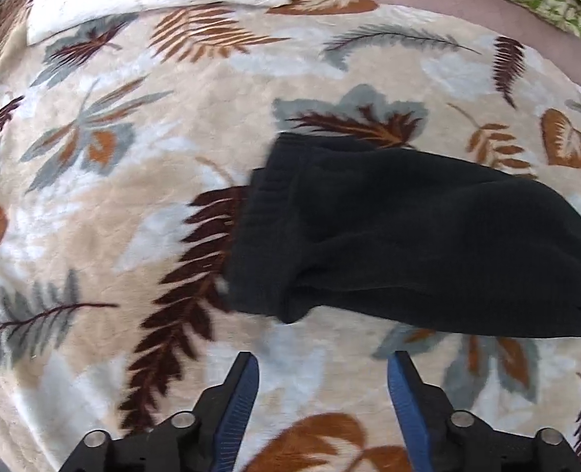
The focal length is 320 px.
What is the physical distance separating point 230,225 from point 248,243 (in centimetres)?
2.8

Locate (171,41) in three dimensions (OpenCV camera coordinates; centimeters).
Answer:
(-14.5, -23.4, 30.4)

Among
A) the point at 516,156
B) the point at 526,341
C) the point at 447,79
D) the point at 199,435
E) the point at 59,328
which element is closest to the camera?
the point at 199,435

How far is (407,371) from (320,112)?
0.238 m

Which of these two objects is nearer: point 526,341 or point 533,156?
point 526,341

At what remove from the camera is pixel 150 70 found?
0.931ft

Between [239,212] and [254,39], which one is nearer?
[239,212]

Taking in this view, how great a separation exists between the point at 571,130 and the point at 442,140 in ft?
0.929

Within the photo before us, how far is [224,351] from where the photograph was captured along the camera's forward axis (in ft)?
0.611

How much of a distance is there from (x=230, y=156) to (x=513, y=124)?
1.066 ft

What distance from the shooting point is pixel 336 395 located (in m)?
0.180

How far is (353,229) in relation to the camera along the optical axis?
19.8 centimetres

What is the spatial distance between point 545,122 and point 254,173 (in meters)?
0.394

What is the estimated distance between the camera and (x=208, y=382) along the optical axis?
177 millimetres

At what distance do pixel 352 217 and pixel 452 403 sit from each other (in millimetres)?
152

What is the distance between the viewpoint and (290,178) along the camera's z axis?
0.700 feet

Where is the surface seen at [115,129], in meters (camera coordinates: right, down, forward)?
(-0.163, -0.103, 0.249)

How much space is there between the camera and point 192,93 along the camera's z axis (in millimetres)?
268

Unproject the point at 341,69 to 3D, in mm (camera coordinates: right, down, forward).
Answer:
(49, -177, 297)

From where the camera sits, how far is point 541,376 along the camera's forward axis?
18.7 cm

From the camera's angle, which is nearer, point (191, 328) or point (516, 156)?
point (191, 328)

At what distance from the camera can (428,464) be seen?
0.181ft

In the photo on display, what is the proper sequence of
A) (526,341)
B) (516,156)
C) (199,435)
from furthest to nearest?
(516,156) > (526,341) > (199,435)
